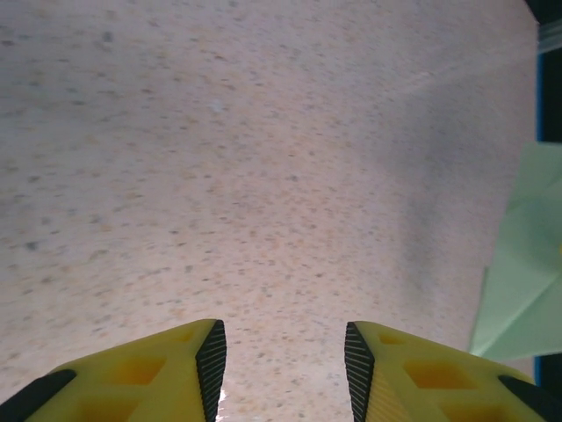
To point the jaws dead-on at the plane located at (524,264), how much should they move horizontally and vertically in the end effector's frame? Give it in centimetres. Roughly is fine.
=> Right by 17 cm, down by 7 cm.
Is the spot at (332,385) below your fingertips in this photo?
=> Yes.
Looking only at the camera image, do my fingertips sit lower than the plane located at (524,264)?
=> Yes.
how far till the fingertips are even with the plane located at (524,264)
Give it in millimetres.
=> About 131 mm.
